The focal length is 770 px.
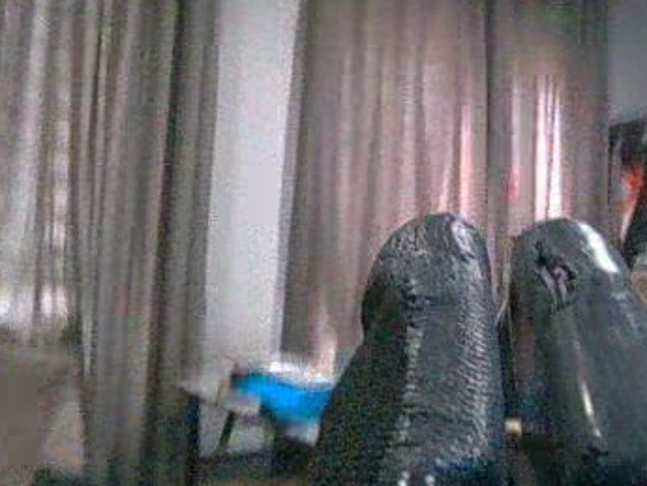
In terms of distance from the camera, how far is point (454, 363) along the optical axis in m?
0.067

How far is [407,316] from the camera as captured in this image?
73mm

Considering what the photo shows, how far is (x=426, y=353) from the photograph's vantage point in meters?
0.068

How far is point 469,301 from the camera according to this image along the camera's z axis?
0.075 meters

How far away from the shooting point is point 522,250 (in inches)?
3.27

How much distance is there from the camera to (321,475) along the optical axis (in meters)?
0.066

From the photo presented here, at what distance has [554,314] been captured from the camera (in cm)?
7.1
